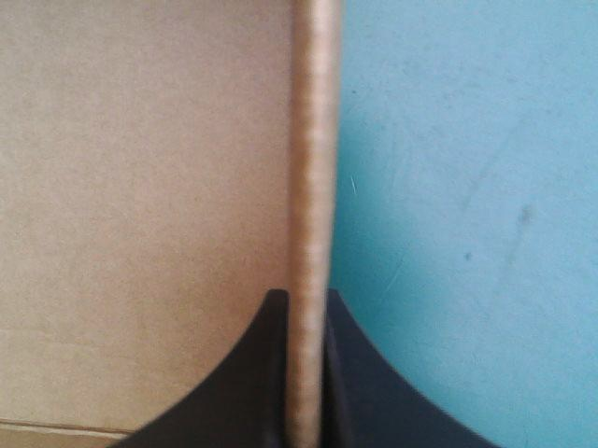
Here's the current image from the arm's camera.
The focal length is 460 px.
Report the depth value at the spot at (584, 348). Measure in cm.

24.6 centimeters

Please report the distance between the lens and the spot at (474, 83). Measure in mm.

262 millimeters

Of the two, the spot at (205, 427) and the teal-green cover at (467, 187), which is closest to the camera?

the spot at (205, 427)

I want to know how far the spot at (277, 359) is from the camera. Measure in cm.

8.5 centimeters

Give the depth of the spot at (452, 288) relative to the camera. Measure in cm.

25.9 centimeters

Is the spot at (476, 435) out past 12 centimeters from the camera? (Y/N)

N

